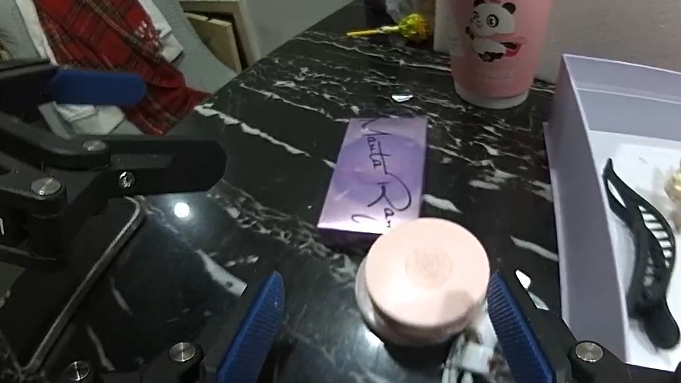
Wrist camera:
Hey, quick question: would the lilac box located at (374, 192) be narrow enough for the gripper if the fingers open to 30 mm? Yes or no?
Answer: no
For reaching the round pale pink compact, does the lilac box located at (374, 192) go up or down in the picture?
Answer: down
